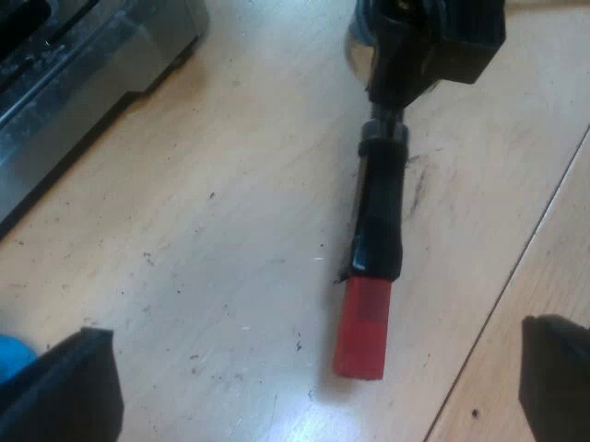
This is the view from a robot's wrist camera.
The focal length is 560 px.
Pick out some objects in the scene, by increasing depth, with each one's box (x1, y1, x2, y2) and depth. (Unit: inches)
black tool with red handle: [333, 0, 505, 380]; 9.1 in
blue round object: [0, 335, 36, 383]; 11.0 in

